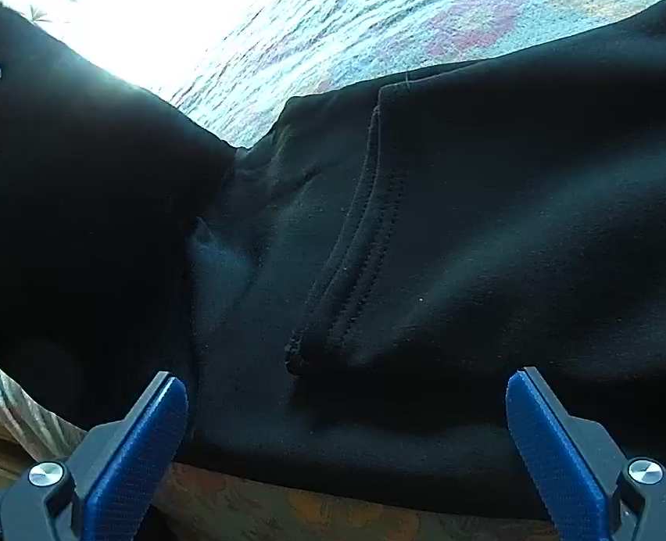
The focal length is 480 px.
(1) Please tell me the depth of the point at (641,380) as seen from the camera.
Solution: From the lens, the point at (641,380) is about 96 millimetres away.
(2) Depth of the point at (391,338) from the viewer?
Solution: The camera sees the point at (391,338) at a depth of 153 millimetres.
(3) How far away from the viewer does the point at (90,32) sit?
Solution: From the lens, the point at (90,32) is about 1187 millimetres away.
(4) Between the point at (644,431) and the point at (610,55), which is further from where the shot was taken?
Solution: Between the point at (610,55) and the point at (644,431), the one lying at greater depth is the point at (610,55).
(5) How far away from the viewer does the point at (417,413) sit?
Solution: The estimated depth of the point at (417,413) from the camera is 147 millimetres.
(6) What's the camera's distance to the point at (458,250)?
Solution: From the lens, the point at (458,250) is about 156 millimetres away.
